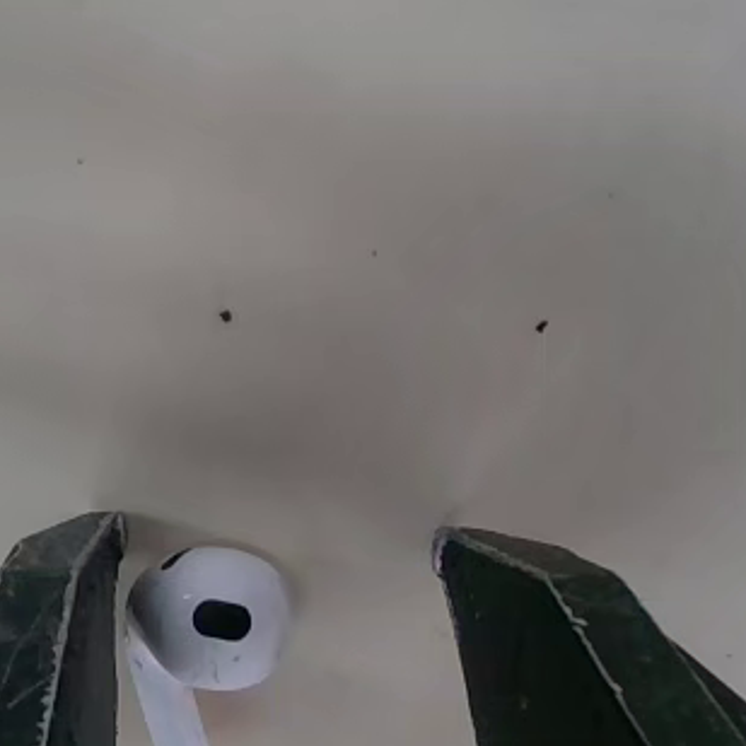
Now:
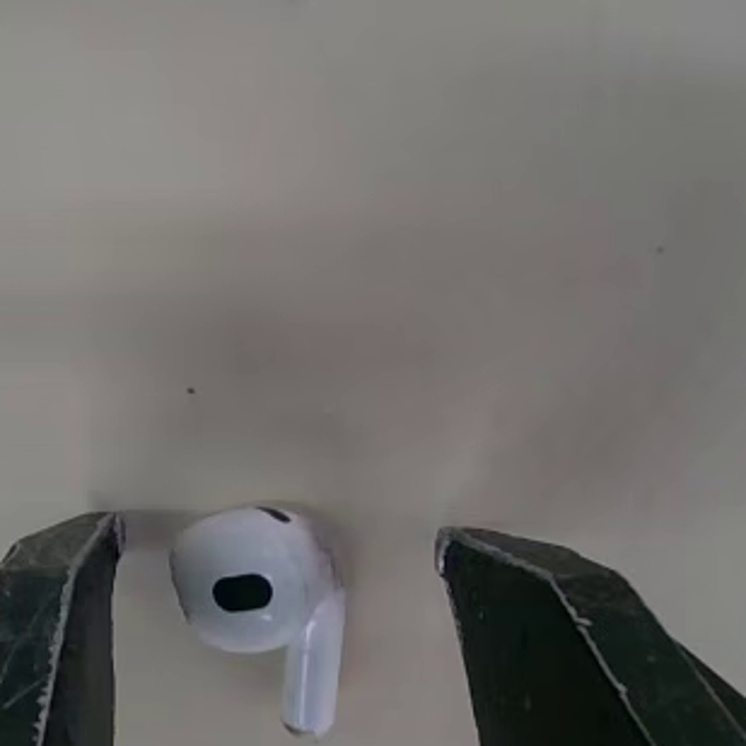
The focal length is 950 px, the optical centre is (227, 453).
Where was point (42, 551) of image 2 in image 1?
on the gripper
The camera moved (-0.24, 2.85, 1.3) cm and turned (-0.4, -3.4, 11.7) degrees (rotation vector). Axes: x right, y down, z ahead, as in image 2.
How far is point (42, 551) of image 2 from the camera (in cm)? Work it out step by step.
In image 1: it moves with the camera, so can't triangulate
Depth by eye: about 8.7 cm
